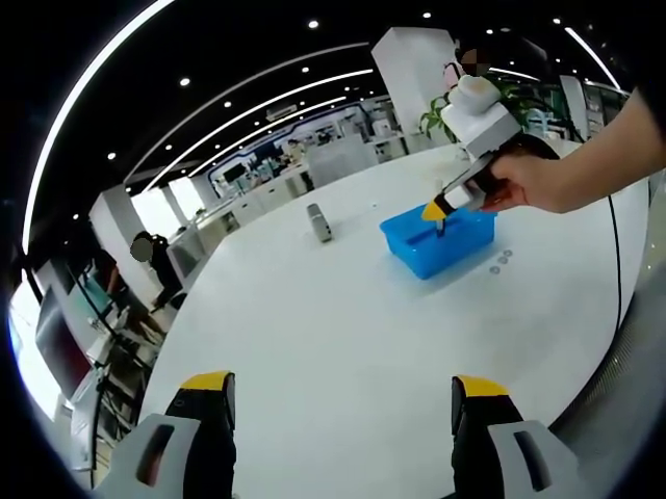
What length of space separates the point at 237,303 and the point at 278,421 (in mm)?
307

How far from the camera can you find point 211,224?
3138 millimetres

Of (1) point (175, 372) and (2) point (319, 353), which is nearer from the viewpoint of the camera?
(2) point (319, 353)

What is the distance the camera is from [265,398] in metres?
0.23

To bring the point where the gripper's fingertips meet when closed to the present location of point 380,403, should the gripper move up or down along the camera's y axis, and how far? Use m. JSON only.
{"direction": "down", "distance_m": 0.072}

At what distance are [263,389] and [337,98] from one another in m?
5.97

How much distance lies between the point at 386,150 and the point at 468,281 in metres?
4.07

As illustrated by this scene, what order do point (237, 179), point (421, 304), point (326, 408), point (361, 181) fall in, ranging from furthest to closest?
1. point (237, 179)
2. point (361, 181)
3. point (421, 304)
4. point (326, 408)

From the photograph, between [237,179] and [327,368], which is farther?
[237,179]

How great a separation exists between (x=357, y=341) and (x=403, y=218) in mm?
222

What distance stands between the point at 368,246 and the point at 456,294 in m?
0.21

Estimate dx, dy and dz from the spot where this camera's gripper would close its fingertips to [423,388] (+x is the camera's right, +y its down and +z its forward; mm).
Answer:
(71, 55, 65)

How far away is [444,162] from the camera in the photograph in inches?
28.98

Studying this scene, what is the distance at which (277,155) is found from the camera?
4.72 meters

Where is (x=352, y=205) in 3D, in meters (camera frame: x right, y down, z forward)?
(0.022, -0.202, 0.658)

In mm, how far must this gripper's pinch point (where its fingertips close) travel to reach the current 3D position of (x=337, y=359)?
139

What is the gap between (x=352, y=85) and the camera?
4.05 metres

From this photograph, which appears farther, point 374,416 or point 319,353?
point 319,353

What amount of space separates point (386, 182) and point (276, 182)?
2082 millimetres

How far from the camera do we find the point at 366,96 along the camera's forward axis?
425.6 cm

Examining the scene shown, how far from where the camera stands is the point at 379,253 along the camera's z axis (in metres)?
0.39

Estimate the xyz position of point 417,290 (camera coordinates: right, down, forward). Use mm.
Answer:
(98, 27, 286)

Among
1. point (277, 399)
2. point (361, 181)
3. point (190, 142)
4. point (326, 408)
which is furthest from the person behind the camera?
point (190, 142)

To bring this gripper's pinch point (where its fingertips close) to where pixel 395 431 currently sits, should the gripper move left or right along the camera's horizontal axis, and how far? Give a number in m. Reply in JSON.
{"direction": "right", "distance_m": 0.042}

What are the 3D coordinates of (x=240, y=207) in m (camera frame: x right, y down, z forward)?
(-1.299, -0.788, 2.437)

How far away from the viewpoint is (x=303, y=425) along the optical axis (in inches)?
7.37

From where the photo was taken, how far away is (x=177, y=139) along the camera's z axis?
283.7 cm
